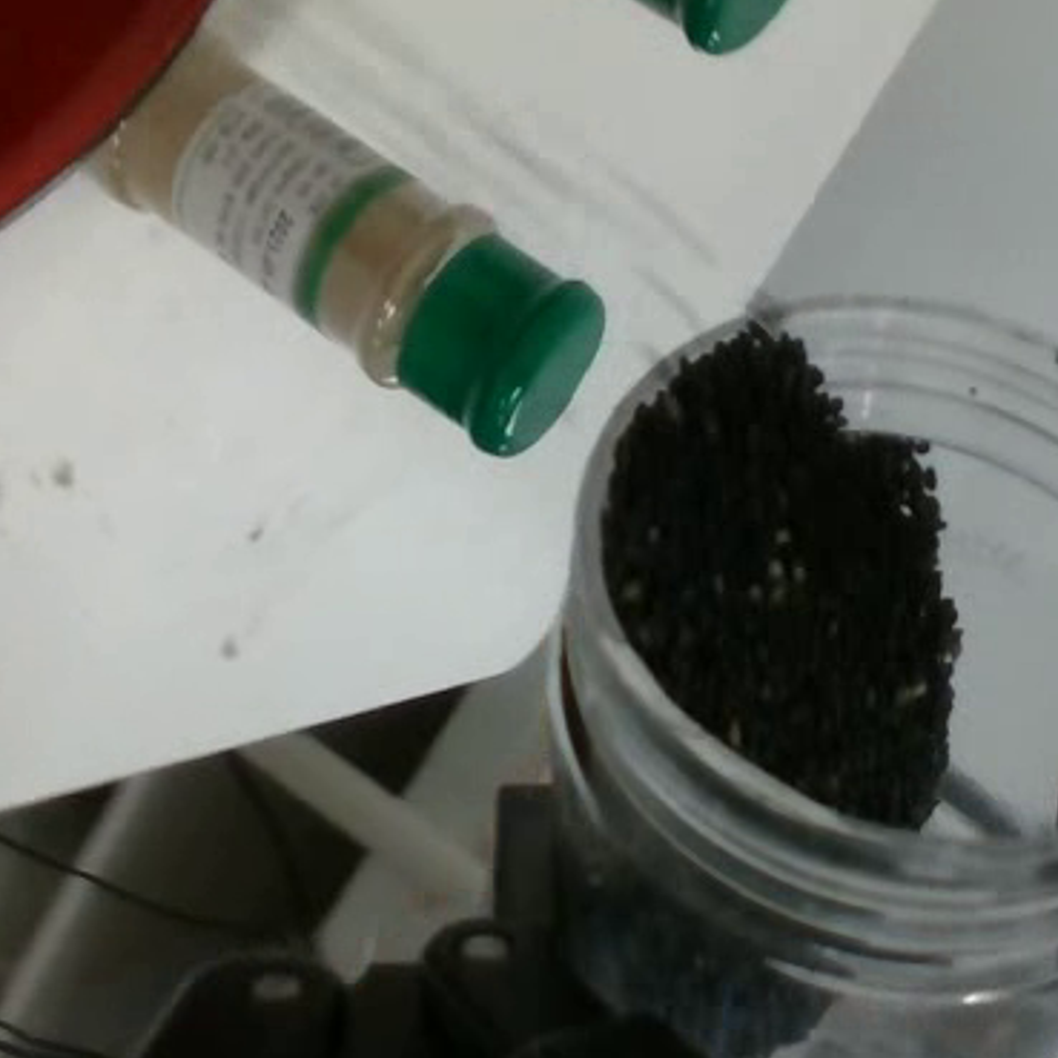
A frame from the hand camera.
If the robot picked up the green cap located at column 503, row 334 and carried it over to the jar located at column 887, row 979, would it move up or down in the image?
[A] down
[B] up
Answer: A
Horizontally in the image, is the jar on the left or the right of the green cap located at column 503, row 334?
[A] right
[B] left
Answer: A
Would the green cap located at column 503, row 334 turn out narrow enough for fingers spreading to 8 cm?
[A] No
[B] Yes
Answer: B
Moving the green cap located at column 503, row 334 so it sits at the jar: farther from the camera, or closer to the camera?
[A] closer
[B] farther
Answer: A
